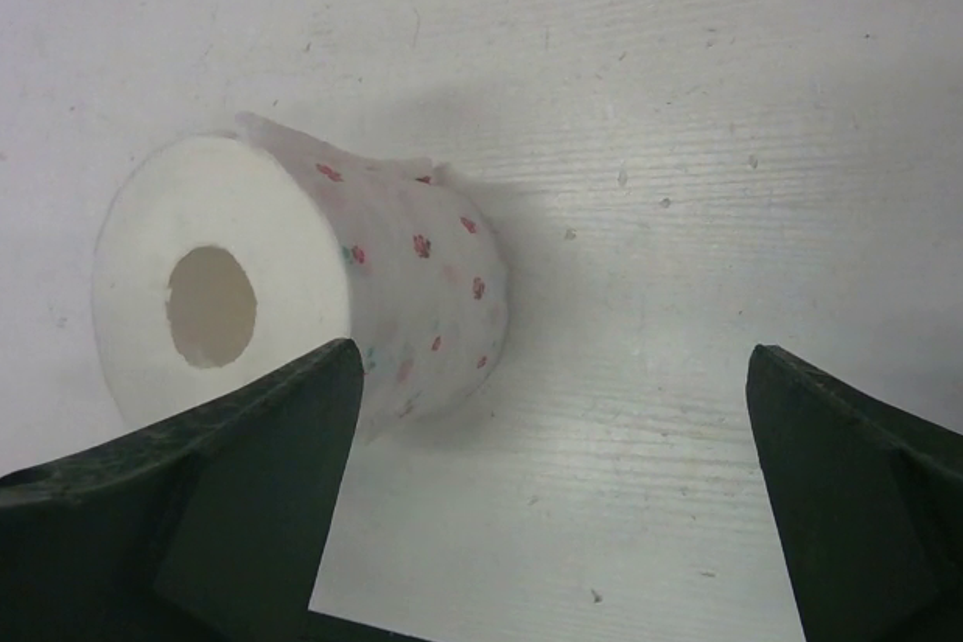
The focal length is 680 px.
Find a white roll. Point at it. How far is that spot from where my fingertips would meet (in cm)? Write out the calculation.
Where the fingertips would meet: pixel (552, 355), depth ≈ 14.9 cm
White roll: pixel (283, 243), depth ≈ 20.2 cm
Ahead = object depth − fingertip depth = 20.2 − 14.9 = 5.3 cm
Right of the fingertips ≈ -8.1 cm
Down from the fingertips ≈ -2.7 cm
Distance = √(ahead² + right² + down²) = √(5.3² + (-8.1)² + (-2.7)²) = 10.0 cm
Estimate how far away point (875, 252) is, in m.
0.248
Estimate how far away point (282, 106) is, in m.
0.347
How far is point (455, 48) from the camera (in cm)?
31.1
